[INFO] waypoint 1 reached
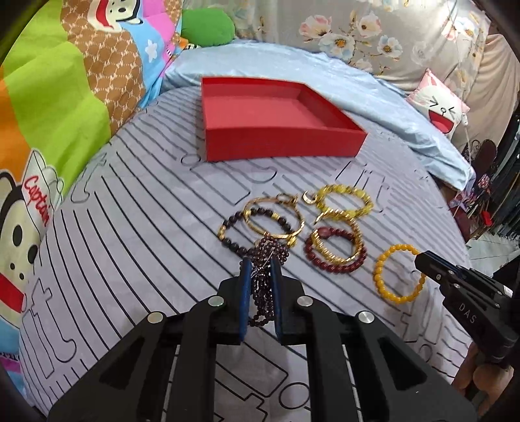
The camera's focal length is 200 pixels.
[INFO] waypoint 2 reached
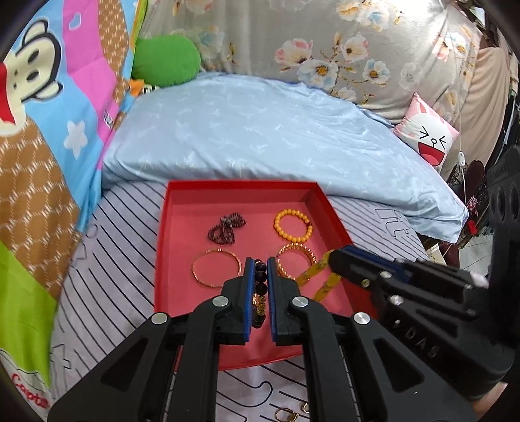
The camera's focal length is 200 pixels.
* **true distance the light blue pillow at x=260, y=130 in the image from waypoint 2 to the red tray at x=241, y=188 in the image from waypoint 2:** 8.8 inches.
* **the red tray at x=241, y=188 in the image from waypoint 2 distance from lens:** 11.8 inches.
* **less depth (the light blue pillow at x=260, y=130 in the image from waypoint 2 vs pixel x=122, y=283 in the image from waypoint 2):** Pixel x=122, y=283 in the image from waypoint 2.
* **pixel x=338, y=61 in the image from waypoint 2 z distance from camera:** 29.9 inches.
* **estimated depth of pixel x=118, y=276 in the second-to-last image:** 5.4 inches.
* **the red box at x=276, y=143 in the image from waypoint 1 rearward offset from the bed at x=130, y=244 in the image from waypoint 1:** 3.4 inches.
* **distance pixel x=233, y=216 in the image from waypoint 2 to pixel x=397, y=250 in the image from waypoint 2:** 12.3 inches.
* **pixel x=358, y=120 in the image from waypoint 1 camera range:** 16.7 inches.
